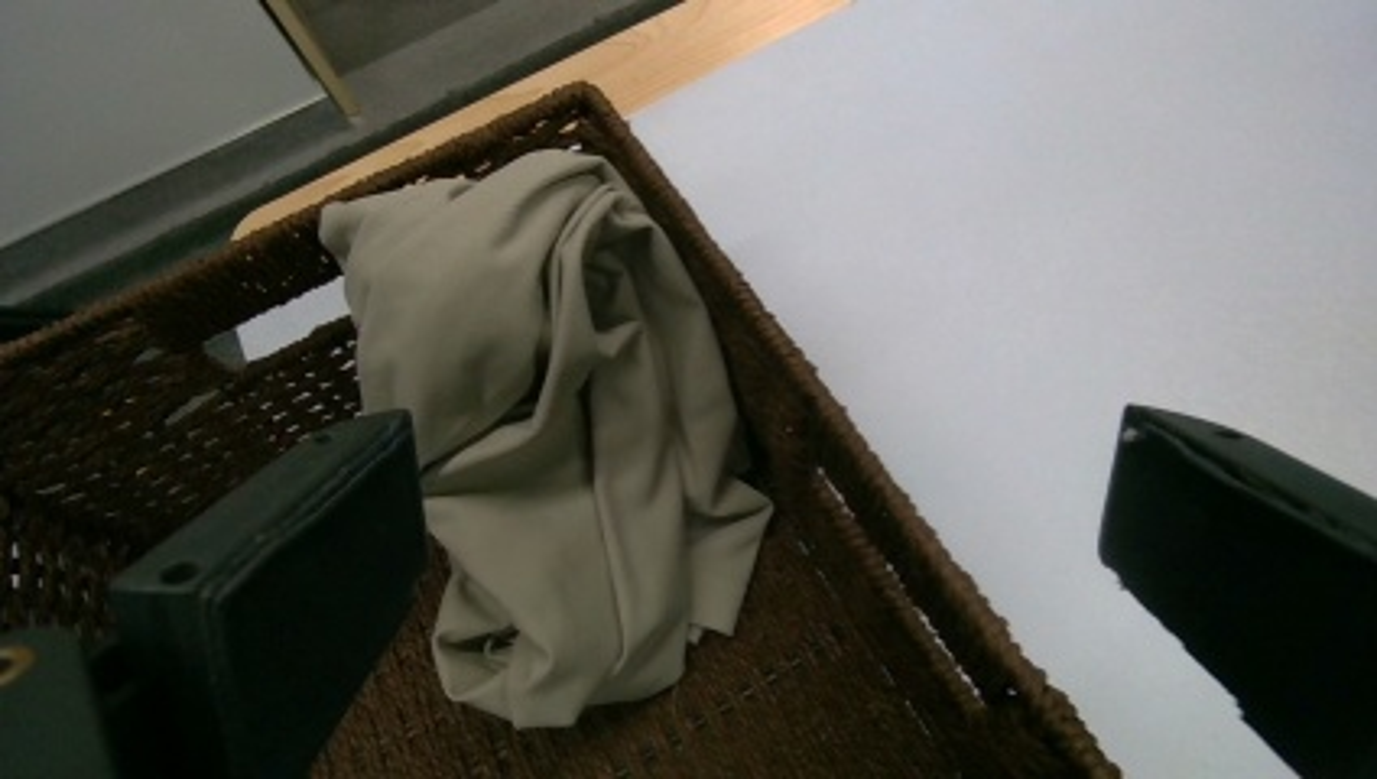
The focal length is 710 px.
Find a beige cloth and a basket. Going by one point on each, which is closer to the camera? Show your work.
Beige cloth: at (537, 339), depth ≈ 19.9 cm
Basket: at (868, 680), depth ≈ 25.4 cm
Comparison: 19.9 < 25.4
Closer to the camera: beige cloth
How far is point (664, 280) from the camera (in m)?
0.23
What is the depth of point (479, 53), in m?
1.41
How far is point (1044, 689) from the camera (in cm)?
14.5
